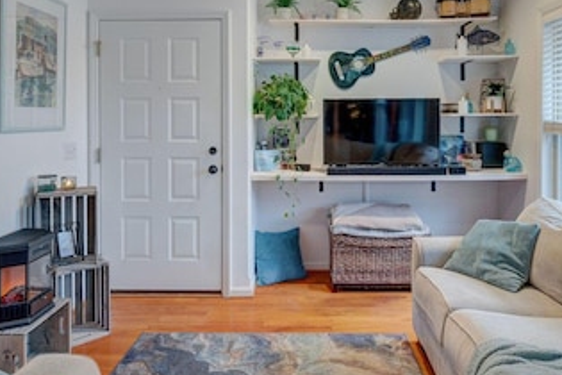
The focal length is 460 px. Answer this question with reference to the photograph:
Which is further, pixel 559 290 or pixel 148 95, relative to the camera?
pixel 148 95

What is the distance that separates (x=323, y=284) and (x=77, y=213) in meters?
1.85

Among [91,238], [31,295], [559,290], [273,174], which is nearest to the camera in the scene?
[559,290]

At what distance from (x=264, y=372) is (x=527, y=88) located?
271 cm

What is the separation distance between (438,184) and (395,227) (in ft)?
2.44

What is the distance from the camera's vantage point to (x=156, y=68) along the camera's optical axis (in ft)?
11.2

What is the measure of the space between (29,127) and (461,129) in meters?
3.21

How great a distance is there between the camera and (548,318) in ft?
6.61

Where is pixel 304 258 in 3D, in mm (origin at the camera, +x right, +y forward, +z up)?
(220, 4056, -575)

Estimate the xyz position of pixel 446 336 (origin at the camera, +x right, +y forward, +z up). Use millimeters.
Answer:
(722, 2026, -625)

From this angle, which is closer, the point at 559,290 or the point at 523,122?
the point at 559,290

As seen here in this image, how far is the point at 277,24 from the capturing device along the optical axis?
12.3 ft

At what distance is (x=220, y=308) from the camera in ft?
11.0

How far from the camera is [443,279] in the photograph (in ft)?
7.84

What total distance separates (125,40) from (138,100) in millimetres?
454

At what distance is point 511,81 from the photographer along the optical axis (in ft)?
11.8

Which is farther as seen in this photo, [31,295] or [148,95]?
[148,95]

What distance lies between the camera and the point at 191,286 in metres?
3.59

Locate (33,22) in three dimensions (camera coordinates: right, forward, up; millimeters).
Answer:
(-1445, 2735, 986)

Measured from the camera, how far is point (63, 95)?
313 cm

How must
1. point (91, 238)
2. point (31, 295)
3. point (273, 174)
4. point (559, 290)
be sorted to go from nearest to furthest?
point (559, 290)
point (31, 295)
point (91, 238)
point (273, 174)

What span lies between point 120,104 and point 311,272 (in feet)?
6.67

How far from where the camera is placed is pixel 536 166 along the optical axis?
320cm
